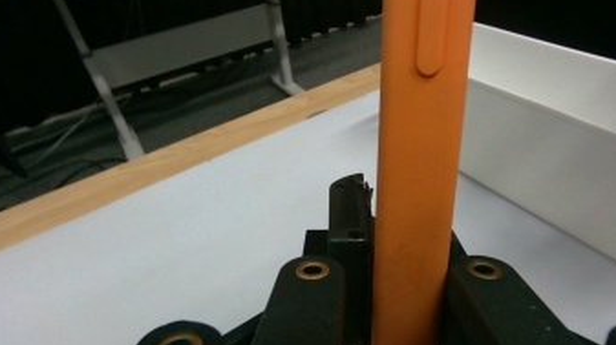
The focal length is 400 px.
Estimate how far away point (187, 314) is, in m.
0.267
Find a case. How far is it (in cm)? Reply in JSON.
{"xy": [421, 187], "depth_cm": 6.9}
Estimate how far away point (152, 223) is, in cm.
33.9
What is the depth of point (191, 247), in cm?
31.4
